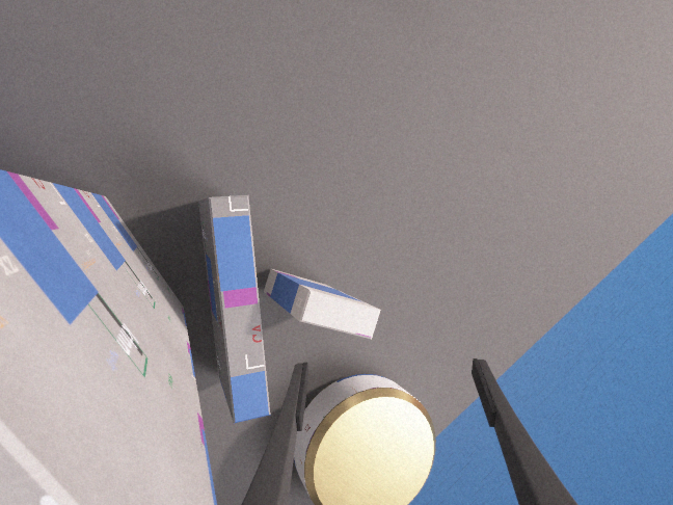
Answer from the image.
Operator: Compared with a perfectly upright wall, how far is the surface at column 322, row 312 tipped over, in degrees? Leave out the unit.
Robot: 90
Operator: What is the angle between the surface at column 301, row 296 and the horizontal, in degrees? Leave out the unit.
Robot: 89
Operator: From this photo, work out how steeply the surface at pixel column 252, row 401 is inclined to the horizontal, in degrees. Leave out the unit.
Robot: 0
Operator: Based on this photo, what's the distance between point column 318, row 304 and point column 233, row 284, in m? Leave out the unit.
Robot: 0.04
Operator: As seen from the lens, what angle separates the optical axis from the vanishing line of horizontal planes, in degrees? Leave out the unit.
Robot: 70
